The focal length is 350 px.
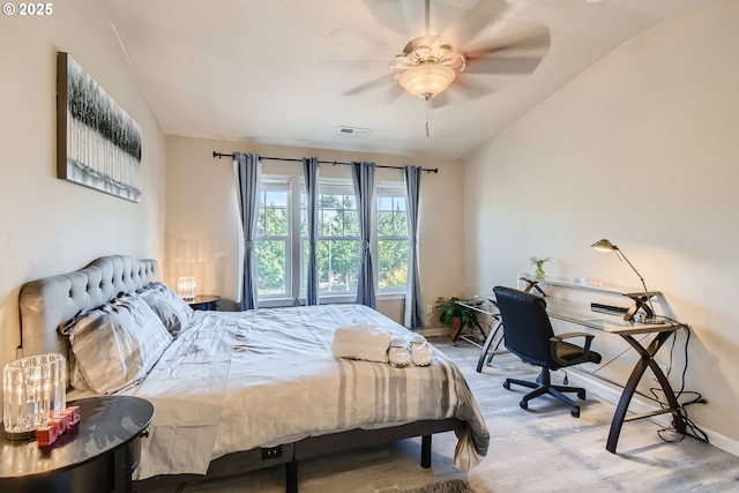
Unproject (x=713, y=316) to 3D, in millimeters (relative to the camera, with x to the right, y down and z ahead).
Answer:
(2289, 469, 2342)

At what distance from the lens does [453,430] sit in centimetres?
198

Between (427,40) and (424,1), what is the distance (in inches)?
12.3

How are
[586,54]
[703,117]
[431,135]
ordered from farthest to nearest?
[431,135]
[586,54]
[703,117]

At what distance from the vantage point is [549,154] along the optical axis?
11.8 feet

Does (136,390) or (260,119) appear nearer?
(136,390)

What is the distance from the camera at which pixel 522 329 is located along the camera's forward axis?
2.76m

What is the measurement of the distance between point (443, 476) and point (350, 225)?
3.19 meters

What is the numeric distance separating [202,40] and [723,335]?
13.4 ft

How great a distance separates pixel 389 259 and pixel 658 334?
2992 millimetres

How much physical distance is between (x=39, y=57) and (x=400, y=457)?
2.77m

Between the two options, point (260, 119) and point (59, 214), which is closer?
point (59, 214)

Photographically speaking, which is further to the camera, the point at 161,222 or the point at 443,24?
the point at 161,222

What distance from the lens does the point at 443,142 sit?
450 centimetres

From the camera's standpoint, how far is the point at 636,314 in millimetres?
2668

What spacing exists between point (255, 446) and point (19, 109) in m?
1.76

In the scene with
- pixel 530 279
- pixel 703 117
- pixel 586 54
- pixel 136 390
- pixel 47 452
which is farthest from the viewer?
pixel 530 279

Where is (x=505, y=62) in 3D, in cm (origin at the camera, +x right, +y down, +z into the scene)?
(114, -154, 295)

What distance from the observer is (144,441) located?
1500 millimetres

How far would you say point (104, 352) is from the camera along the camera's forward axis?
1.64m

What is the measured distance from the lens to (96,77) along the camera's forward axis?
2.13m

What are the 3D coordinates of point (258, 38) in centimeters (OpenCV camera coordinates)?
(-81, -152, 257)

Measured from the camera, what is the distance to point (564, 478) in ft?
6.49
